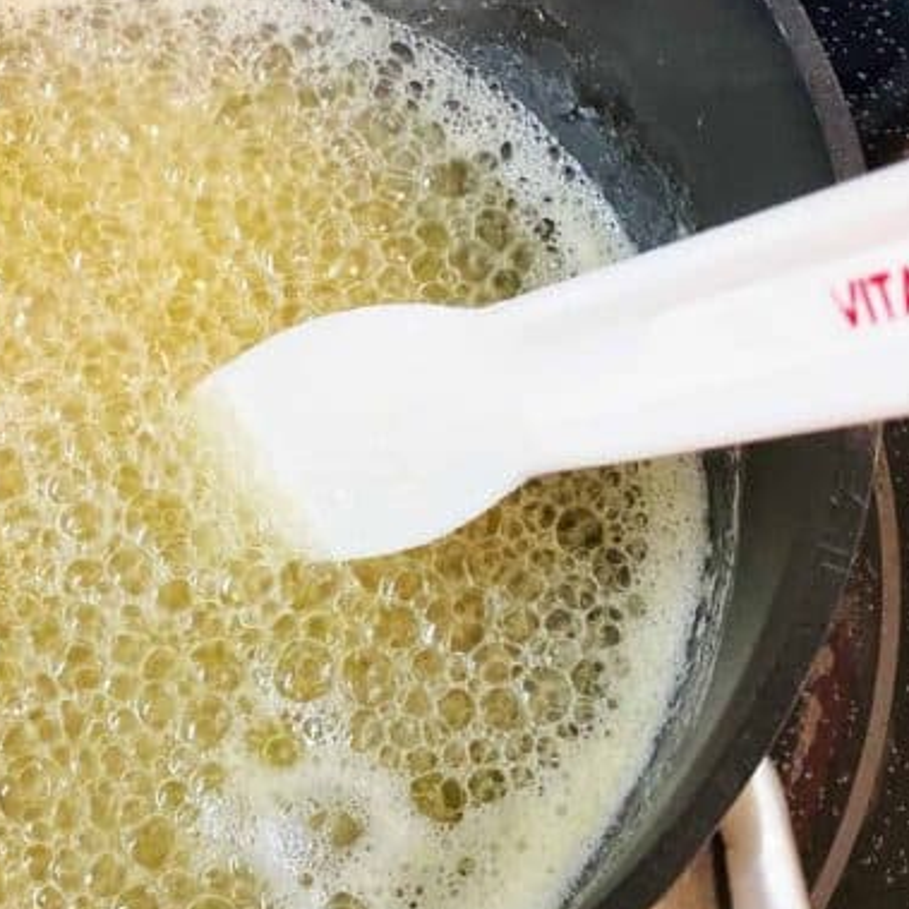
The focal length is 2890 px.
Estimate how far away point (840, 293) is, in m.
0.335
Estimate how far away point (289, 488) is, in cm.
44.0
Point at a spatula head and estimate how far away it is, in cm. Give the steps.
Location: (370, 428)
Endpoints: (205, 437), (519, 416)
Size in the image = √((519 - 205)² + (437 - 416)²) = 315 px
True size ≈ 4.6 cm
Depth = focal length × true size / size in the image = 2890 × 4.6 / 315 = 42.2 cm
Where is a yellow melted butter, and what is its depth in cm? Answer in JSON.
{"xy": [8, 579], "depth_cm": 45.1}
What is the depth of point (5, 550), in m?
0.454
